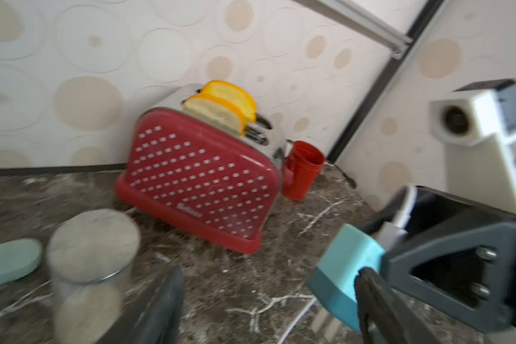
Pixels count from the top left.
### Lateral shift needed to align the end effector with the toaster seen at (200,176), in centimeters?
left 10.3 centimeters

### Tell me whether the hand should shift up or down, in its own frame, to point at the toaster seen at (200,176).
down

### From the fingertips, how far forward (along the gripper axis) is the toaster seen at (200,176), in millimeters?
255 millimeters

